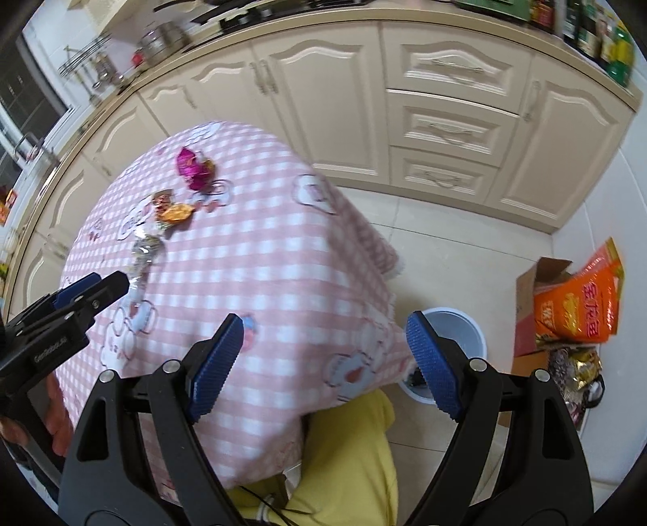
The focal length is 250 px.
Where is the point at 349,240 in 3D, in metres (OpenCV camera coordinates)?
(0.025, -0.008, 0.253)

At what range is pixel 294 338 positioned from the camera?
16.8 cm

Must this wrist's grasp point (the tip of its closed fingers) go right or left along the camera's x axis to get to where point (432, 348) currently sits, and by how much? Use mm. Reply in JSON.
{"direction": "right", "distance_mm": 41}

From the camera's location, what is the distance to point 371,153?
0.877 meters

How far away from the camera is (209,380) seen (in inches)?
2.95

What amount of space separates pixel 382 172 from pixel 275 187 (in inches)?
31.26

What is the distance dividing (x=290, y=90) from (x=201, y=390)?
870mm

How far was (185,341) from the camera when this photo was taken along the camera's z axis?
0.183 meters

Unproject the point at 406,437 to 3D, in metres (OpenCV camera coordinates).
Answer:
(0.271, 0.629, 0.629)

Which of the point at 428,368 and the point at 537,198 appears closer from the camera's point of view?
the point at 428,368

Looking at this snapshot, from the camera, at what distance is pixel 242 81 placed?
71.5cm

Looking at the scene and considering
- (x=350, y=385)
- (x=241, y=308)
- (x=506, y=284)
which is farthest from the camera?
(x=506, y=284)

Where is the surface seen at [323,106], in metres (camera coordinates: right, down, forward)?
(-0.005, -0.478, 0.744)

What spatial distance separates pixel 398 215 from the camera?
102.2 cm

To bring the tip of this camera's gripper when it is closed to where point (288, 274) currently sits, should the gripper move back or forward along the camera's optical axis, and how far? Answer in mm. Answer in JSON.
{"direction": "forward", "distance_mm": 62}

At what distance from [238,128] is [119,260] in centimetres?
25.6

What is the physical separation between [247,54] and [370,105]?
1.455ft

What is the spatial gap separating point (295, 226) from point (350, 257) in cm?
7.3

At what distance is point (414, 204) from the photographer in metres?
1.026

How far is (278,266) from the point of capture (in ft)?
0.646

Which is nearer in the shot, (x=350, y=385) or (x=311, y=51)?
(x=350, y=385)

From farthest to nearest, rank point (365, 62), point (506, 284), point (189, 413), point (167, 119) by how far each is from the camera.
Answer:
1. point (167, 119)
2. point (506, 284)
3. point (365, 62)
4. point (189, 413)

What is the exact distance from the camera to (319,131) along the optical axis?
33.94 inches

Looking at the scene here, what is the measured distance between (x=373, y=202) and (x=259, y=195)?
893mm

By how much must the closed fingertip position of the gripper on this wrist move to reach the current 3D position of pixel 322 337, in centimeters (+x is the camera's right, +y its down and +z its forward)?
(-0.3, 2.8, 4.7)

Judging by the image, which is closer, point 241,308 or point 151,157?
point 241,308

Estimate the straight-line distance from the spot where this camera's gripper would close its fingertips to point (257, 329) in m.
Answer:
0.074
